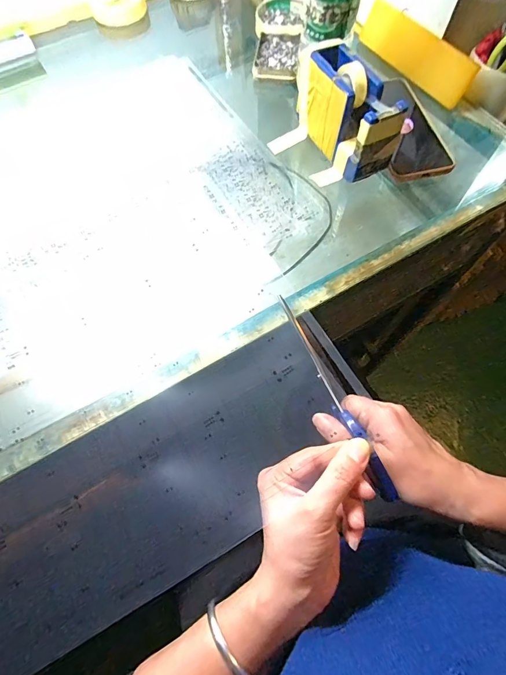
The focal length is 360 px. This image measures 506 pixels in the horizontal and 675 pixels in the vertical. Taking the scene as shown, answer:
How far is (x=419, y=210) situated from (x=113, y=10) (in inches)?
23.35

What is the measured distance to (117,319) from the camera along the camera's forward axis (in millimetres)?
340

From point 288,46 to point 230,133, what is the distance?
184mm

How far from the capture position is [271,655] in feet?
0.74

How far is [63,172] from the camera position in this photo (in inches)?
18.19

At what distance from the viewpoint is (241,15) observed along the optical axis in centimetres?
69.0

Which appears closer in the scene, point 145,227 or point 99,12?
point 145,227

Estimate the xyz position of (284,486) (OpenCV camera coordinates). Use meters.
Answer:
(0.023, 0.109, 0.263)

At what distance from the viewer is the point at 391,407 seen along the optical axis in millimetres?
296

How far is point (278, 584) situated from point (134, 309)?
0.826 ft

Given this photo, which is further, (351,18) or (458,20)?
(458,20)

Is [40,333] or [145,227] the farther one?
[145,227]

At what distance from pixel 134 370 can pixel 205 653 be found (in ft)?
0.69

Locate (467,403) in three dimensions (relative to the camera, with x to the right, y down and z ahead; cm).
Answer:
(66.0, 20.2, 110.8)

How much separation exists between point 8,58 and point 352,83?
52.1cm

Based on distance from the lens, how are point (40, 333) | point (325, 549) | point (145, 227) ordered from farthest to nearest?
point (145, 227)
point (40, 333)
point (325, 549)

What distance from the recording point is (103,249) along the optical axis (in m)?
0.38

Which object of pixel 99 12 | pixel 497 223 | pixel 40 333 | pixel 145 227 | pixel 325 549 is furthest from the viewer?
pixel 99 12

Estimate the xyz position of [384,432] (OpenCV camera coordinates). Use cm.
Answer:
(10.4, 7.5, 28.3)

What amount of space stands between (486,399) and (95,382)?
1.17 metres

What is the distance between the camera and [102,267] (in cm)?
36.7

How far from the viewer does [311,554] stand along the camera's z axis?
22.7 cm

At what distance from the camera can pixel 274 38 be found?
1.727ft
